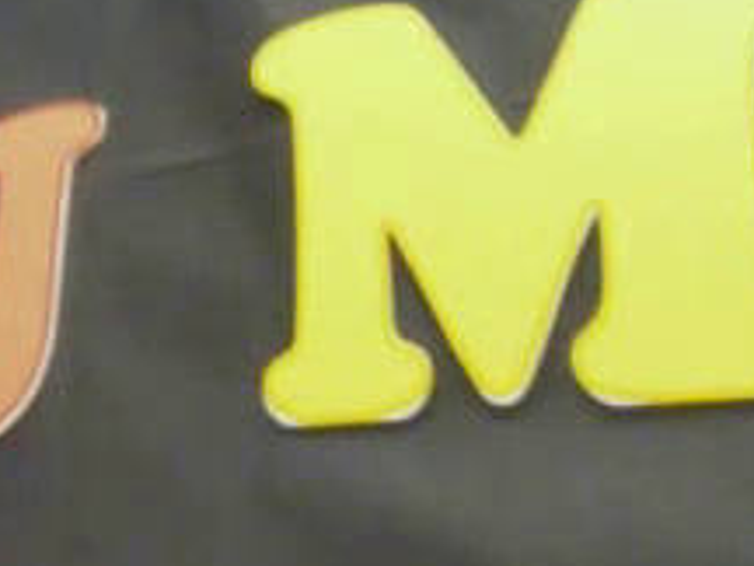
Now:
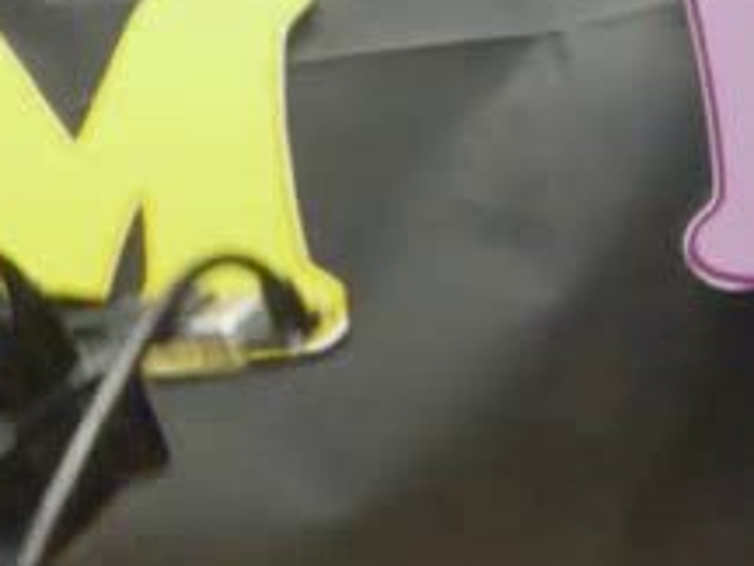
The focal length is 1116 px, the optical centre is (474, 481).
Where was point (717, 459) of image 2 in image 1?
out of view
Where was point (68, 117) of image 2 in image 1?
[506, 111]
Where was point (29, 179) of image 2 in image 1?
[461, 177]
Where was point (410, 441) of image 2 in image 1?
out of view
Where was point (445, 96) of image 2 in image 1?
out of view
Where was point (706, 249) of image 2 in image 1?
out of view
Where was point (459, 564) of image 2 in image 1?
out of view
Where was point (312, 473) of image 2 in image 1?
out of view
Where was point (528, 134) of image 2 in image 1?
out of view
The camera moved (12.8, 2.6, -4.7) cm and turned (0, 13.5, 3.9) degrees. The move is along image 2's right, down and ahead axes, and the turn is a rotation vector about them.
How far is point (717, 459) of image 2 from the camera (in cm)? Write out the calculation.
Same point in image 1: out of view, so can't triangulate
Estimated depth ≈ 64.3 cm
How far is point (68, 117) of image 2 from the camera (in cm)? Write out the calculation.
Same point in image 1: (506, 111)
Lens distortion: too large to triangulate
Estimated depth ≈ 70.1 cm
